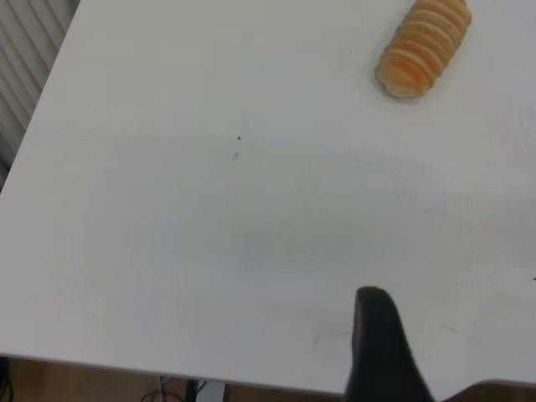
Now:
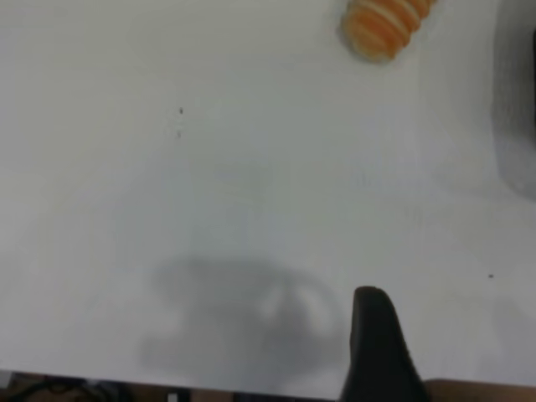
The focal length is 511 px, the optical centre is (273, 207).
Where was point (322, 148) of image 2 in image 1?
[364, 167]
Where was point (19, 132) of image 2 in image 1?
[99, 154]
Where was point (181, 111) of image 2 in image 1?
[239, 138]
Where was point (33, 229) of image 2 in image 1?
[103, 231]
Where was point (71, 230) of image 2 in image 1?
[136, 232]
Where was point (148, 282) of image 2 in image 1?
[204, 279]
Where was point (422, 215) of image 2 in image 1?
[462, 223]
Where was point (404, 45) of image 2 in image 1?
[430, 86]
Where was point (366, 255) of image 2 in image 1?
[411, 258]
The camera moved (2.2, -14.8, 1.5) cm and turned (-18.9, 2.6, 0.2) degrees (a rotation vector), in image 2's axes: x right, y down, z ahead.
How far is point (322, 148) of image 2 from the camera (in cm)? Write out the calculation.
Match in image 1: (364, 167)
Lens distortion: small
Without the rotation = (364, 167) rotated by (18.9, -2.6, -0.2) degrees = (346, -13)
Disparity in y = -13 - 148 = -161 px
Pixels from centre = -13 - 207 = -220 px
Depth = (focal length * move down - pixels from centre * move ahead) / disparity = (511 * (-14.8) - (-220) * 1.5) / (-161) = (-7562.8 - (-330)) / (-161) = -7232.8 / (-161) = 44.9 cm
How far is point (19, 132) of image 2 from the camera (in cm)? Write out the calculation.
Match in image 1: (99, 154)
Lens distortion: small
Without the rotation = (99, 154) rotated by (18.9, -2.6, -0.2) degrees = (54, -31)
Disparity in y = -31 - 132 = -163 px
Pixels from centre = -31 - 207 = -238 px
Depth = (focal length * move down - pixels from centre * move ahead) / disparity = (511 * (-14.8) - (-238) * 1.5) / (-163) = (-7562.8 - (-357)) / (-163) = -7205.8 / (-163) = 44.2 cm
